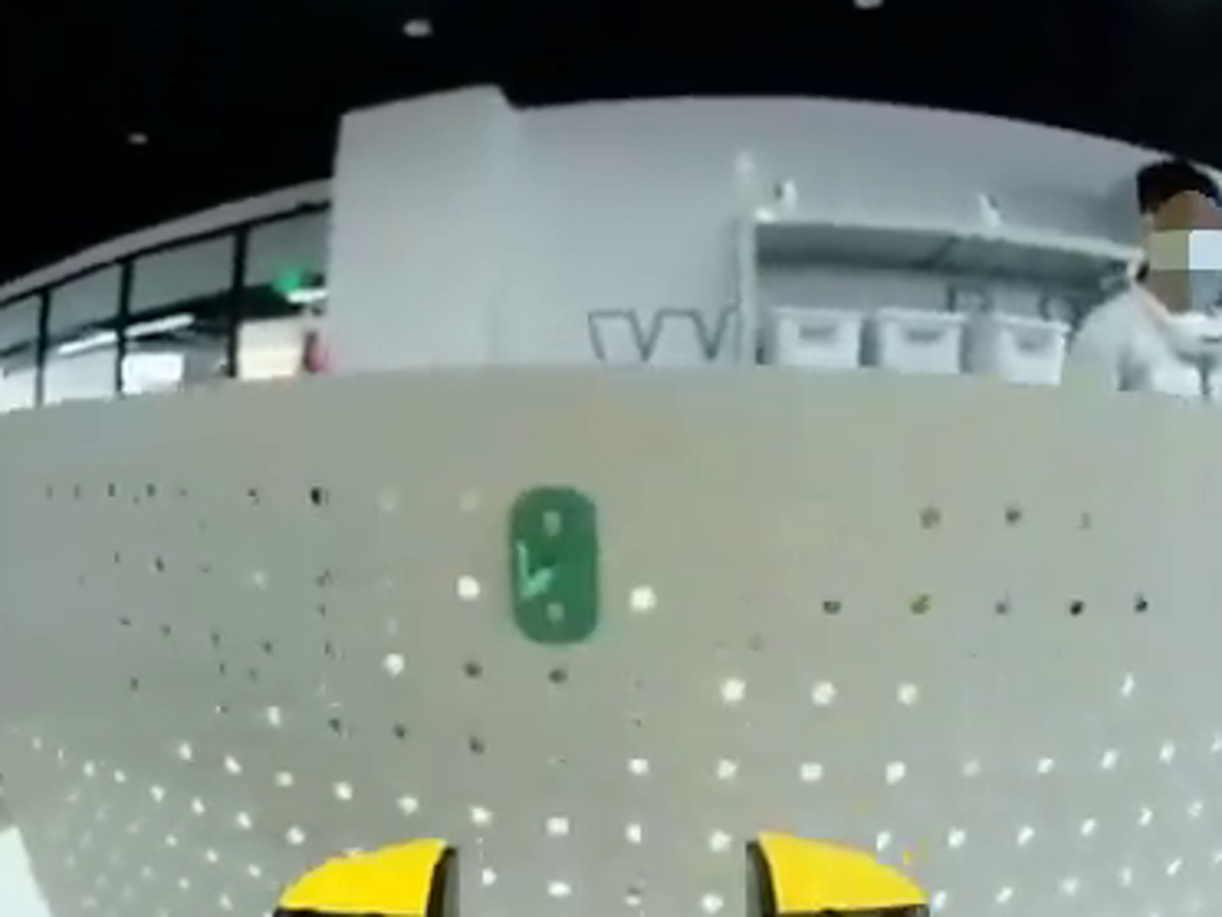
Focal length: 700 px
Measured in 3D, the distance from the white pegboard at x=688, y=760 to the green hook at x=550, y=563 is 7.1 cm.
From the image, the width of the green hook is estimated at 2.6 cm.
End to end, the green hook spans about 4.5 cm.
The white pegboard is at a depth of 19.5 cm.
